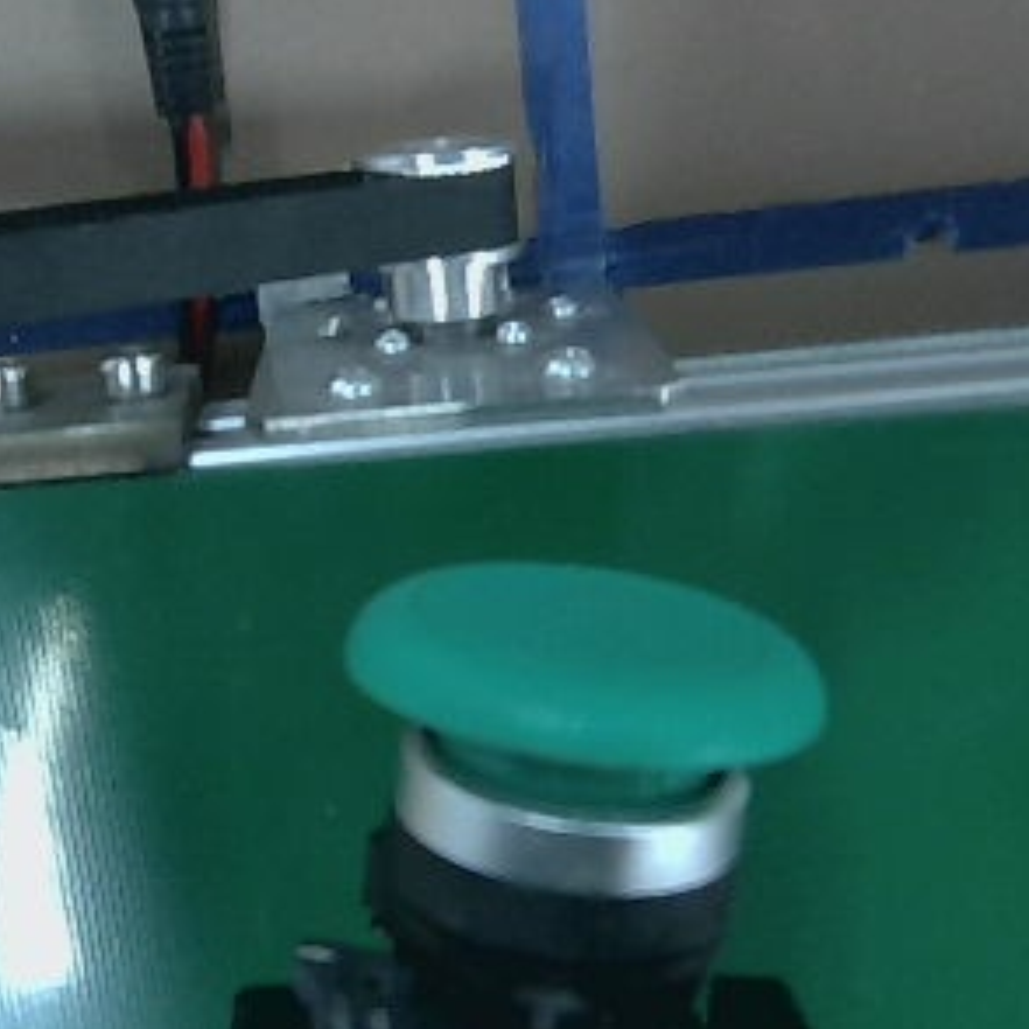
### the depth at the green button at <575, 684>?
12.6 centimeters.

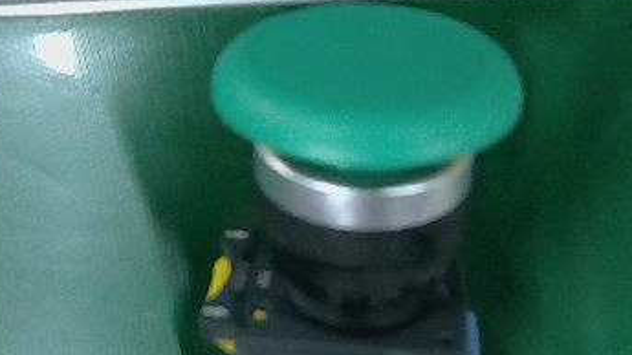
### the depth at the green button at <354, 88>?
11.8 centimeters.

